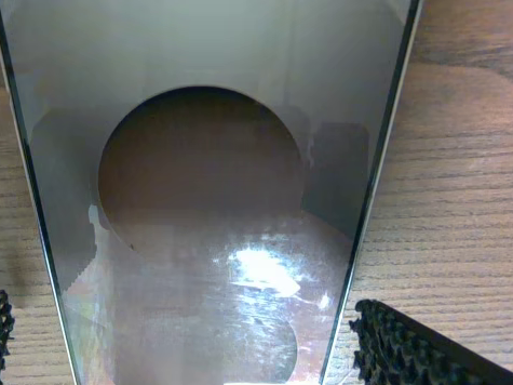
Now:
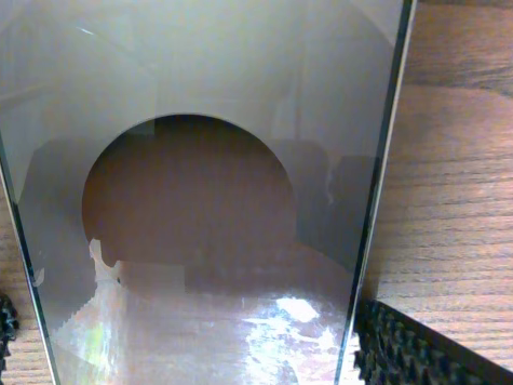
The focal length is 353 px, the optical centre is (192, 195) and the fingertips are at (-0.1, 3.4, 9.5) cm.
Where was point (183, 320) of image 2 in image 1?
[191, 284]
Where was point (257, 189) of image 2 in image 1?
[268, 160]
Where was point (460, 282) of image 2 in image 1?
[447, 250]
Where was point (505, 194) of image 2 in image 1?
[494, 168]
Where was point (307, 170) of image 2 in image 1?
[315, 142]
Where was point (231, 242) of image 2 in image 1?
[240, 210]
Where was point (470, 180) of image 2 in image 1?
[463, 154]
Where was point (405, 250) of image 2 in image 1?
[399, 220]
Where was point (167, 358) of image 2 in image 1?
[175, 320]
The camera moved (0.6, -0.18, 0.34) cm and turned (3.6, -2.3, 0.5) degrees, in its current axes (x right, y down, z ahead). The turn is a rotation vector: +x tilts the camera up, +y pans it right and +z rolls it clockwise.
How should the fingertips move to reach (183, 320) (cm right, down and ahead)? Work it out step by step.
Match in image 1: (191, 284)
Lens distortion: small
With the camera's turn undone = (191, 284) rotated by (-3.6, 2.3, -0.5) degrees = (206, 308)
Parallax in x = 206 - 183 = 23 px
Pixels from centre = 206 - 192 = 14 px
Depth = (focal length × move right - pixels from centre × move ahead) / parallax = (353 × 0.6 - 14 × 0.34) / 23 = (211.8 - 4.76) / 23 = 207.04 / 23 = 9.0 cm
Right of the camera = (x - centre x) × depth / focal length = (183 - 192) × 9.0 / 353 = -0.2 cm
Down from the camera = (y - centre y) × depth / focal length = (320 - 195) × 9.0 / 353 = 3.2 cm
From the fingertips = (right, down, depth) - fingertips = (-0.2, 3.2, 9.0) - (-0.1, 3.4, 9.5) = (-0.1, -0.2, -0.5) cm
Between the fingers? yes
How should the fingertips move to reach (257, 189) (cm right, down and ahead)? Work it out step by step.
Match in image 1: (268, 160)
Lens distortion: small
With the camera's turn undone = (268, 160) rotated by (-3.6, 2.3, -0.5) degrees = (282, 181)
Parallax in x = 282 - 257 = 25 px
Pixels from centre = 282 - 192 = 90 px
Depth = (focal length × move right - pixels from centre × move ahead) / parallax = (353 × 0.6 - 90 × 0.34) / 25 = (211.8 - 30.6) / 25 = 181.2 / 25 = 7.2 cm
Right of the camera = (x - centre x) × depth / focal length = (257 - 192) × 7.2 / 353 = 1.3 cm
Down from the camera = (y - centre y) × depth / focal length = (189 - 195) × 7.2 / 353 = -0.1 cm
From the fingertips = (right, down, depth) - fingertips = (1.3, -0.1, 7.2) - (-0.1, 3.4, 9.5) = (1.4, -3.5, -2.3) cm
Between the fingers? no
